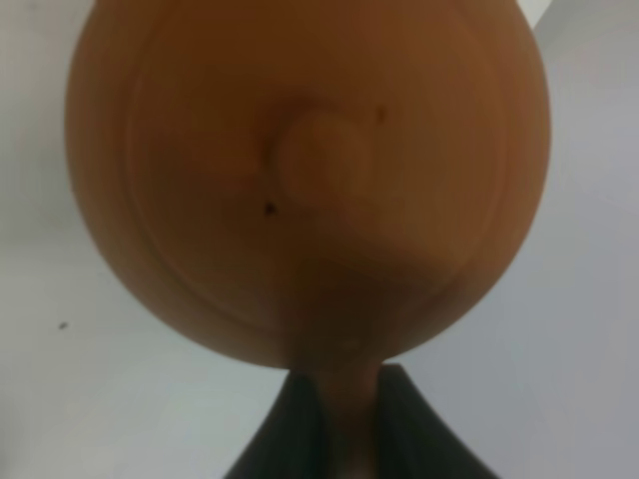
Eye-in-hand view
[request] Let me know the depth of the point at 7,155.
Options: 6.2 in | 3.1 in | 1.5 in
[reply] 6.2 in
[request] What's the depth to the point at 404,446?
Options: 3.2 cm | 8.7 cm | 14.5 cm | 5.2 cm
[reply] 8.7 cm
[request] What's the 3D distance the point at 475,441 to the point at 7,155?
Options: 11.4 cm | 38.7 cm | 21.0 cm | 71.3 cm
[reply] 38.7 cm
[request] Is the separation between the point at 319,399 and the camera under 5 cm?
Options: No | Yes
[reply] No
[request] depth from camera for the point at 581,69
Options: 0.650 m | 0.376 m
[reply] 0.376 m
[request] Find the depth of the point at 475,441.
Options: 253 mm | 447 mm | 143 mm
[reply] 447 mm
